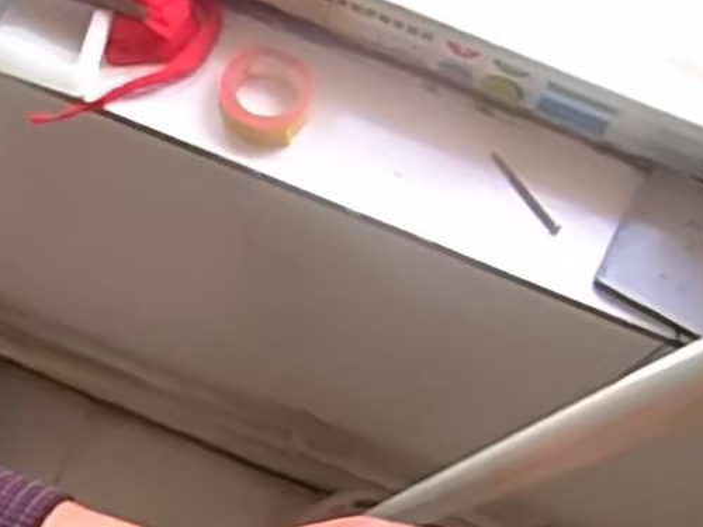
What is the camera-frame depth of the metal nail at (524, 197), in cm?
63.9
